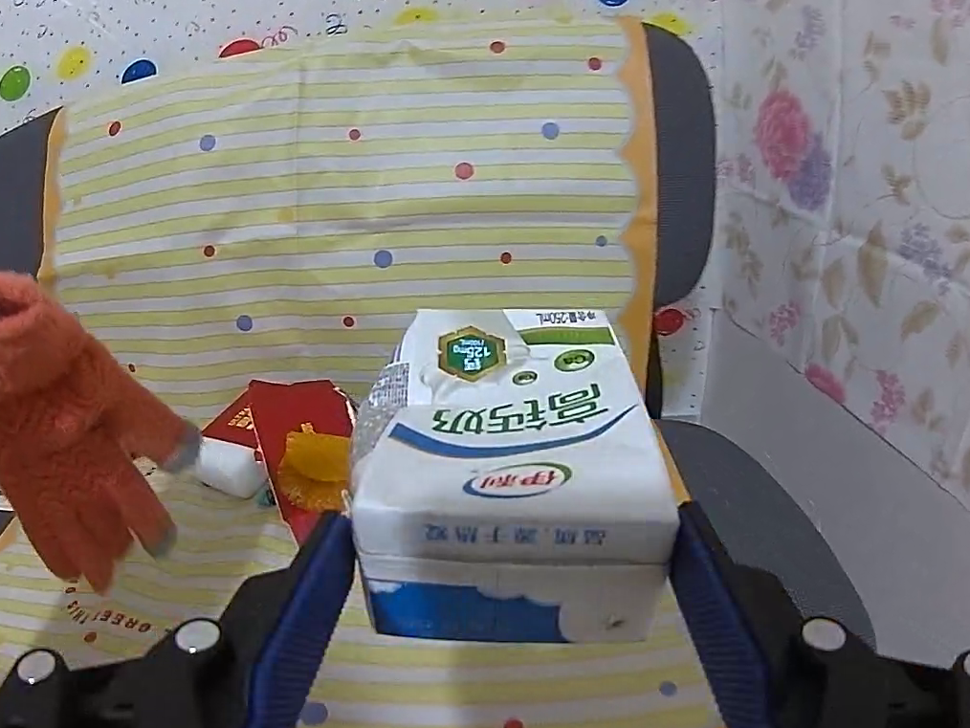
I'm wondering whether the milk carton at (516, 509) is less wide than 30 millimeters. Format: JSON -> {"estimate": false}
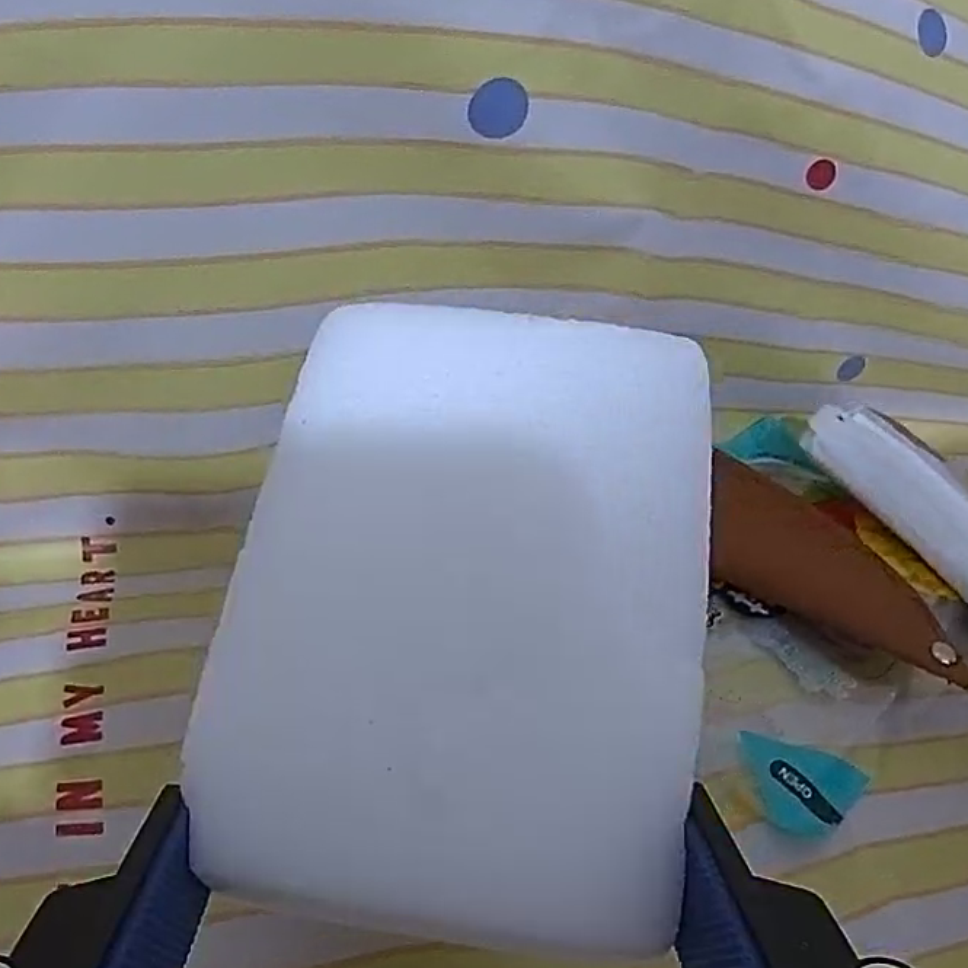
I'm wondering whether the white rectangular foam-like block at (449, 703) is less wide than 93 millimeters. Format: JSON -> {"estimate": true}
